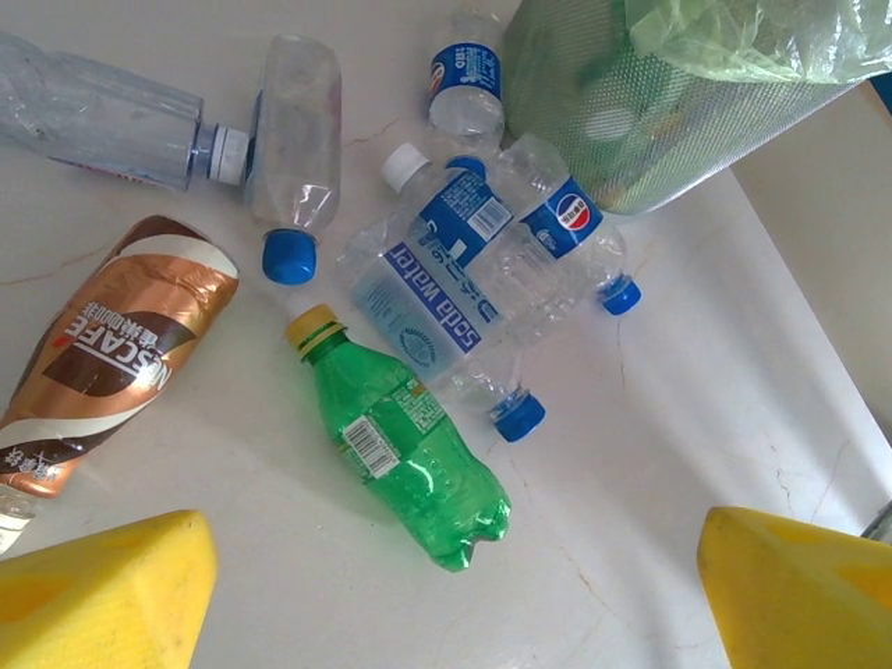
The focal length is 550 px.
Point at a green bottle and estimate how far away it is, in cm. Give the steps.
Location: (411, 445)
Endpoints: (314, 331), (477, 541)
Size in the image = sqrt((477 - 314)**2 + (541 - 331)**2) = 266 px
True size ~ 14.3 cm
Distance from the camera = focal length * true size / size in the image = 550 * 14.3 / 266 = 29.6 cm
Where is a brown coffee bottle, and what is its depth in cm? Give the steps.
Location: (120, 350)
Endpoints: (39, 340), (133, 417)
Size in the image = sqrt((133 - 39)**2 + (417 - 340)**2) = 122 px
True size ~ 5.2 cm
Distance from the camera = focal length * true size / size in the image = 550 * 5.2 / 122 = 23.4 cm
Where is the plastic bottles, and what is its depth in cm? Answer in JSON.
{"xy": [446, 300], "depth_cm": 32.5}
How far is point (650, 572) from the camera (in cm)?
39.0
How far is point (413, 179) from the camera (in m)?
0.365
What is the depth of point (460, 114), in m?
0.416
